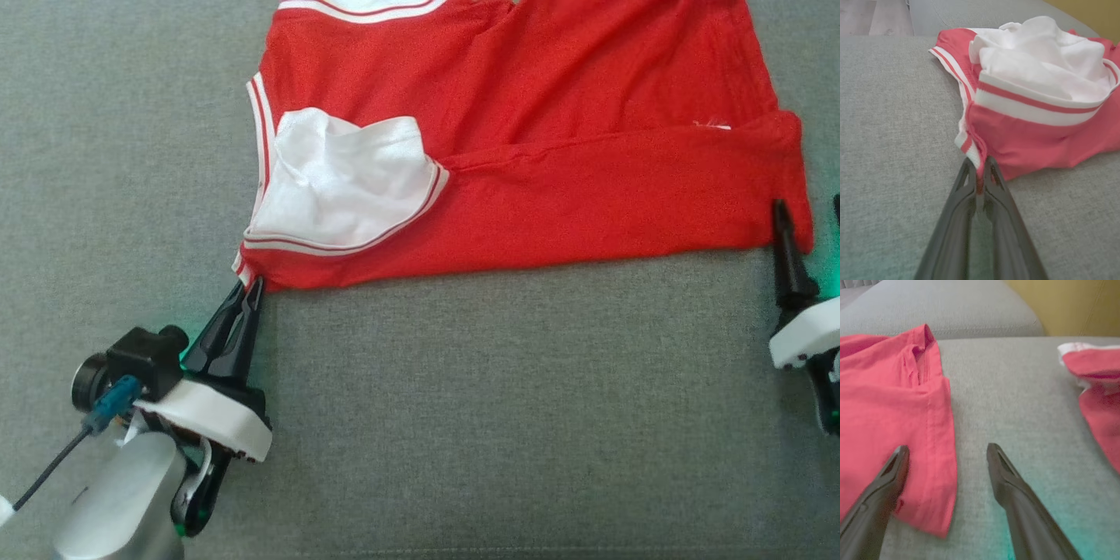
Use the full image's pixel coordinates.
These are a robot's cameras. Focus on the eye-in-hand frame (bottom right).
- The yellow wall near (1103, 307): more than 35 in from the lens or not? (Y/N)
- N
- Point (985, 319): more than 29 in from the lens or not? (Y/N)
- N
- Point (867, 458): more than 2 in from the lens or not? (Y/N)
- Y
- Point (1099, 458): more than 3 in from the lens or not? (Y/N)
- Y
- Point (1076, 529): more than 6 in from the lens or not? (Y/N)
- N
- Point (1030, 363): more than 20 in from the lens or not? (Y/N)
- N
